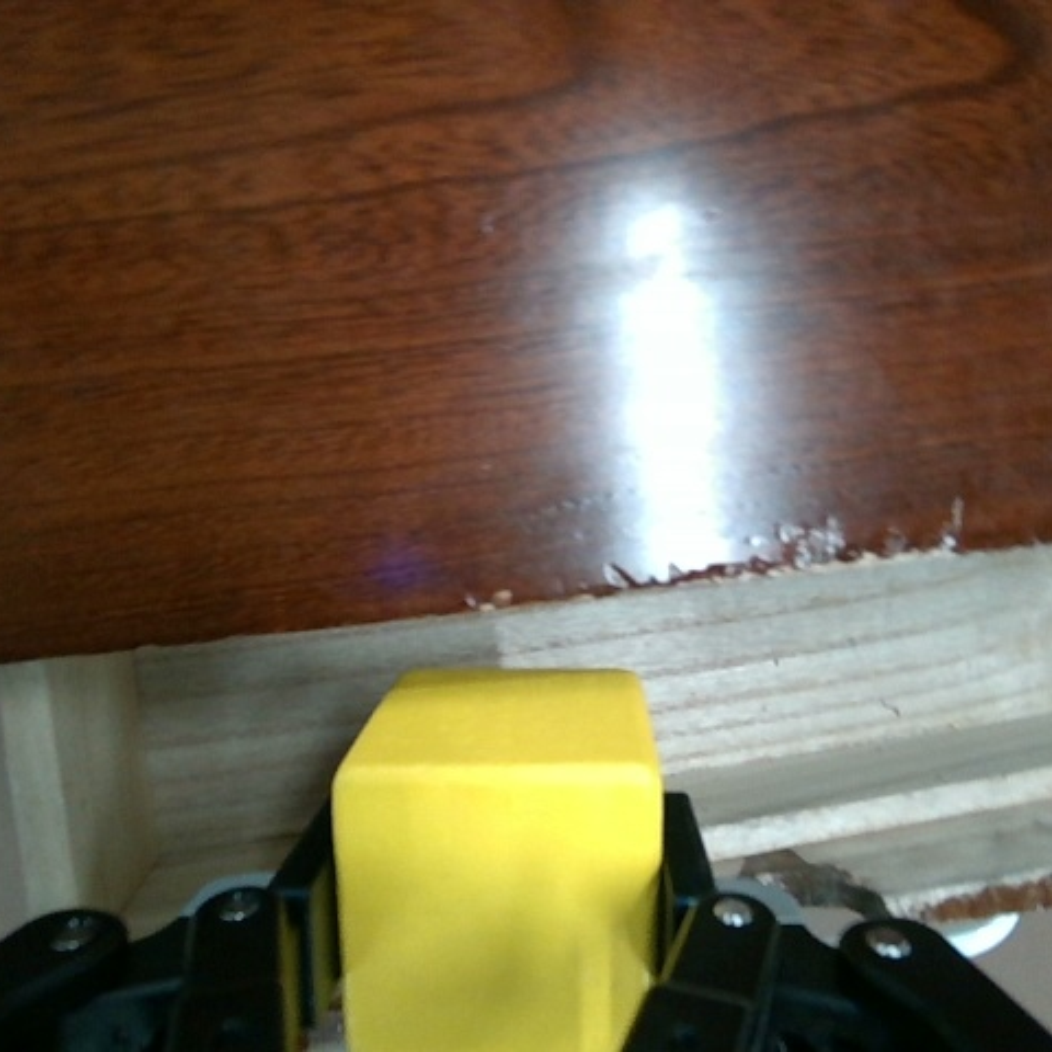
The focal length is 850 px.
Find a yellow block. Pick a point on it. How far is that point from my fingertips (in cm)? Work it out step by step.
Where the fingertips would meet: pixel (515, 838), depth ~ 16.4 cm
Yellow block: pixel (494, 794), depth ~ 12.4 cm
Forward = object depth - fingertip depth = 12.4 - 16.4 = -4.0 cm
Right of the fingertips ~ 0.0 cm
Down from the fingertips ~ -2.1 cm
Total distance = sqrt(forward**2 + right**2 + down**2) = sqrt((-4.0)**2 + 0.0**2 + (-2.1)**2) = 4.5 cm
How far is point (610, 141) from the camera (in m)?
0.156
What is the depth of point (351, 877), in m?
0.126
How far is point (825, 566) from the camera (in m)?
0.162
